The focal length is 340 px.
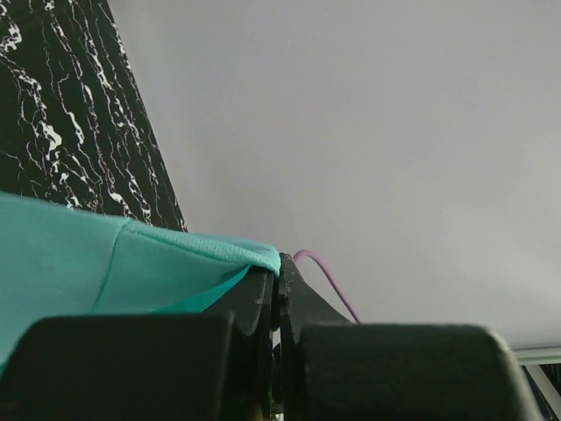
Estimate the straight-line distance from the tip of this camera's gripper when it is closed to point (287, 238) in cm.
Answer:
67.0

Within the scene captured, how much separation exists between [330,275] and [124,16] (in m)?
0.748

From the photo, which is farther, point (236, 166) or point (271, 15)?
point (236, 166)

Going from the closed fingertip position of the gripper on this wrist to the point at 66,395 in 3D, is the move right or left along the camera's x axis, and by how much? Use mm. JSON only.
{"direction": "left", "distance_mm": 17}

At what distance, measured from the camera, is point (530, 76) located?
2.101 ft

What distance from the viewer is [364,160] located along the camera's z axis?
2.420ft

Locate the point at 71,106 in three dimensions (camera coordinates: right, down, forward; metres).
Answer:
(-0.343, -0.175, 0.551)

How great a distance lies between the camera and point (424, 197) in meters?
0.735

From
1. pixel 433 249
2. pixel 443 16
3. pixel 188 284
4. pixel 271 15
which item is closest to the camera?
pixel 188 284

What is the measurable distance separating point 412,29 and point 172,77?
20.27 inches

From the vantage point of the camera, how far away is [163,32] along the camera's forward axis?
0.746 metres

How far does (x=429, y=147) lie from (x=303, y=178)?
0.889 ft

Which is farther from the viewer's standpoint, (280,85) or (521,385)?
(280,85)

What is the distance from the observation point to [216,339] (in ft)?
0.118

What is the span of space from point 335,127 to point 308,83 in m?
0.108

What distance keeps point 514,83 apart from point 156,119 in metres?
0.744

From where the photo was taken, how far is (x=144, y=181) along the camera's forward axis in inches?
27.02

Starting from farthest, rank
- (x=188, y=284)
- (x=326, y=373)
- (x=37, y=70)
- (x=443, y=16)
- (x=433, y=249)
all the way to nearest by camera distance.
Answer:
(x=433, y=249)
(x=443, y=16)
(x=37, y=70)
(x=188, y=284)
(x=326, y=373)

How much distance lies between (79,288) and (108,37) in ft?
2.281

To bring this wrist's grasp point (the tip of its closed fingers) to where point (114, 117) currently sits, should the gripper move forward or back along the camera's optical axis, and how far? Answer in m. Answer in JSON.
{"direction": "forward", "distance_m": 0.493}

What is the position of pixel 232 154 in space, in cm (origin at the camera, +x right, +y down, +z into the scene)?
(-11.3, -13.6, 78.7)

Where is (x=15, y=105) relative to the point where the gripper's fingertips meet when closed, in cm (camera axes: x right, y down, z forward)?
(-36.2, -16.7, 31.3)

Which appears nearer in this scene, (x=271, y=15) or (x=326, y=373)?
(x=326, y=373)

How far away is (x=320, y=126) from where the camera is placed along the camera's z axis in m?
0.735

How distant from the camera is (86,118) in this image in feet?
1.888

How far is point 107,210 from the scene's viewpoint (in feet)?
1.898

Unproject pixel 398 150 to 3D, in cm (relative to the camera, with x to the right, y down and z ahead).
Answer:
(24.6, -13.4, 71.9)
